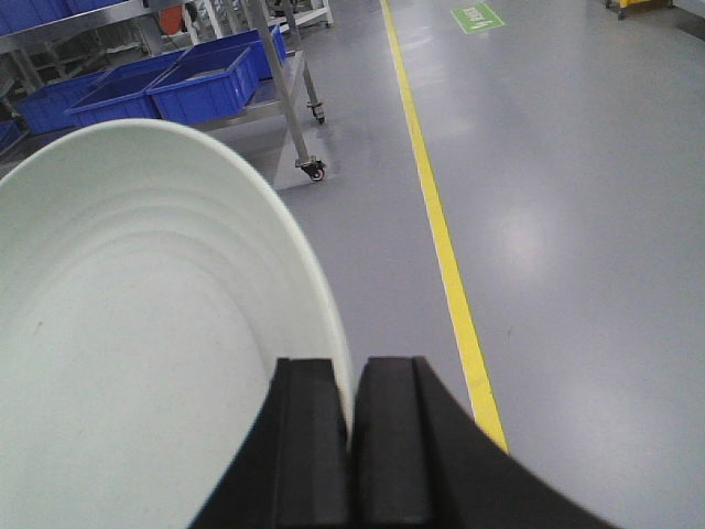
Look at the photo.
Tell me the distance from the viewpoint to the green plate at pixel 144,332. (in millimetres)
202 mm
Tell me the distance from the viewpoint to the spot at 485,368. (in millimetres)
1374 mm
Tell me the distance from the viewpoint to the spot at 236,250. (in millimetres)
181 mm
